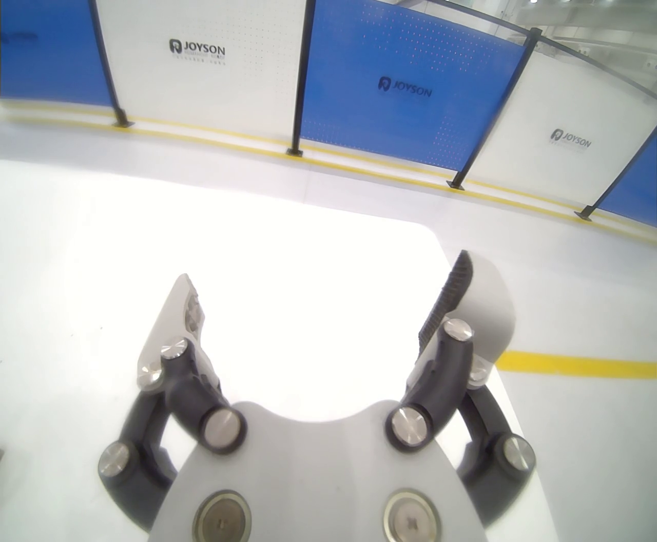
Q1. What's farther from the viewpoint: point (461, 188) or point (173, 245)?
A1. point (461, 188)

Q2. what depth is point (437, 102) at
Report lengths in metres. Number only.
A2. 1.80

Q3. From where this photo was taken, how far away is point (549, 77) in metres? Number only.
A3. 1.65

Q4. Along the viewing direction, how far away is point (558, 43) in metres? Number only.
A4. 1.51

Q5. Find the real distance, not the image one, between point (461, 188) and point (549, 77). Report lengths in metres. Number only.
A5. 0.97

Q6. Depth estimate for point (285, 133), please. Report lengths in metres. Number only.
A6. 2.00

